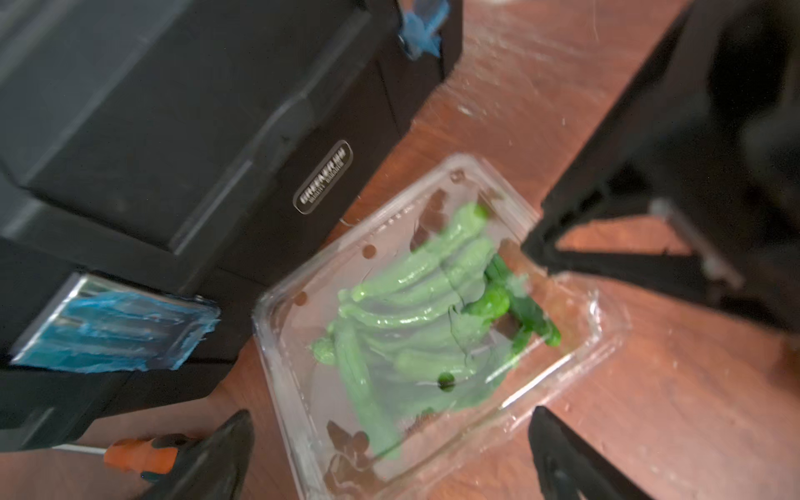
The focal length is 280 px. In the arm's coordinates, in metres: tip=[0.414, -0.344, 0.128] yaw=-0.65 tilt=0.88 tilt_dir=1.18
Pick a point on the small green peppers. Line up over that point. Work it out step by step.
Small green peppers: pixel (411, 302)
Where the gripper would land: (442, 395)
Error right in the picture: about -0.018 m
Error up in the picture: about 0.059 m
Picture right, in the arm's axes = (cos(yaw), sin(yaw)) = (cos(-0.65), sin(-0.65)) = (0.796, -0.605)
Picture up, in the arm's axes = (-sin(yaw), cos(yaw)) = (0.605, 0.796)
Move = error right * picture right + error up * picture up = -0.018 * (0.796, -0.605) + 0.059 * (0.605, 0.796) = (0.021, 0.058) m
Goal = tip + move = (0.414, -0.344) + (0.021, 0.058) = (0.435, -0.286) m
Length of the move = sqrt(0.021^2 + 0.058^2) = 0.062 m
Lined up before the move (within 0.02 m)? 0.062 >= 0.02, so no
